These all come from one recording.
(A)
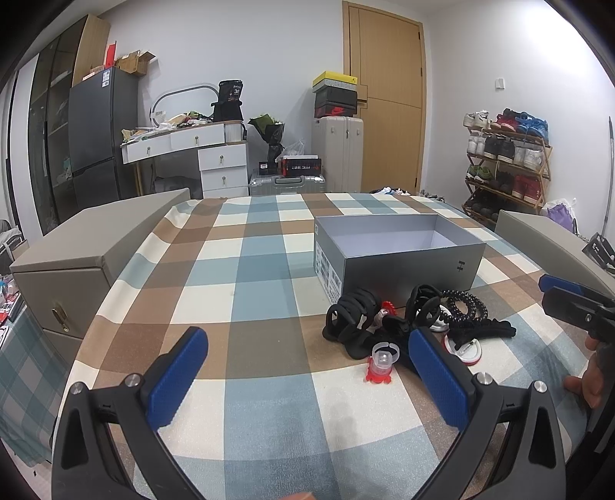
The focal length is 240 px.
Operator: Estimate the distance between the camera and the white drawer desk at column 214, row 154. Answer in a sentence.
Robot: Measured from the camera, the white drawer desk at column 214, row 154 is 1.39 metres away.
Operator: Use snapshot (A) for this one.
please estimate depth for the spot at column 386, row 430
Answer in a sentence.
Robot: Judging by eye, the spot at column 386, row 430 is 0.12 metres from the camera.
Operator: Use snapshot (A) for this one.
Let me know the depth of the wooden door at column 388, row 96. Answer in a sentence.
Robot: Looking through the camera, the wooden door at column 388, row 96 is about 1.77 metres away.
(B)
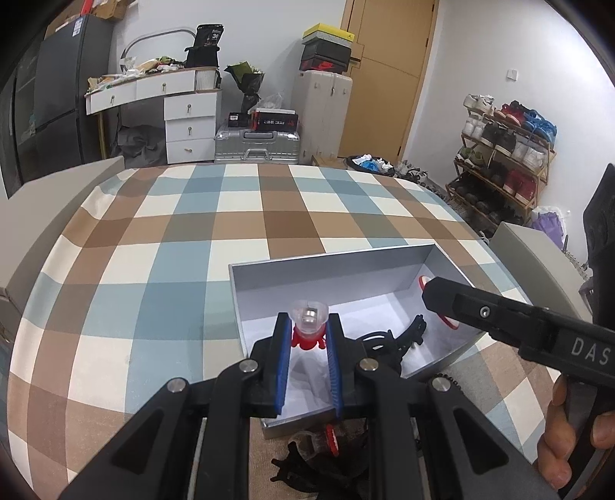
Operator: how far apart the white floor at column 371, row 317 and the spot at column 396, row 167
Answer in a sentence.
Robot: As the crow flies, the white floor at column 371, row 317 to the spot at column 396, row 167 is 2.38 metres.
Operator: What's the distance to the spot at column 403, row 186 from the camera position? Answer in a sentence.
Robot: In this image, the depth of the spot at column 403, row 186 is roughly 0.50 metres.
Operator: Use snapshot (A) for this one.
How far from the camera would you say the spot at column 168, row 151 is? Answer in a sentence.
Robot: The z-distance from the camera to the spot at column 168, row 151 is 1.29 metres.
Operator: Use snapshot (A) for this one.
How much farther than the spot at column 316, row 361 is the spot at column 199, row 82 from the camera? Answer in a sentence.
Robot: From the viewpoint, the spot at column 199, row 82 is farther than the spot at column 316, row 361 by approximately 1.25 metres.
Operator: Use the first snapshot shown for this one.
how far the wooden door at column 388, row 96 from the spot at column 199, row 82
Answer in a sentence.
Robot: The distance separating the wooden door at column 388, row 96 and the spot at column 199, row 82 is roughly 1.73 metres.
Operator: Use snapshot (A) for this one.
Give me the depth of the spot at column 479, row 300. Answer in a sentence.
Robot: The depth of the spot at column 479, row 300 is 0.22 metres.
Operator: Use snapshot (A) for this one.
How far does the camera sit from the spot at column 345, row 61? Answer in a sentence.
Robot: Measured from the camera, the spot at column 345, row 61 is 1.54 metres away.
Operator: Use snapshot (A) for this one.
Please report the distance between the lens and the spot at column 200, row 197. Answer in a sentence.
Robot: The spot at column 200, row 197 lies at roughly 1.66 metres from the camera.
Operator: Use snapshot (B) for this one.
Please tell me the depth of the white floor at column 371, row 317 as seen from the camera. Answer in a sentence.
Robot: Judging by eye, the white floor at column 371, row 317 is 0.21 metres from the camera.
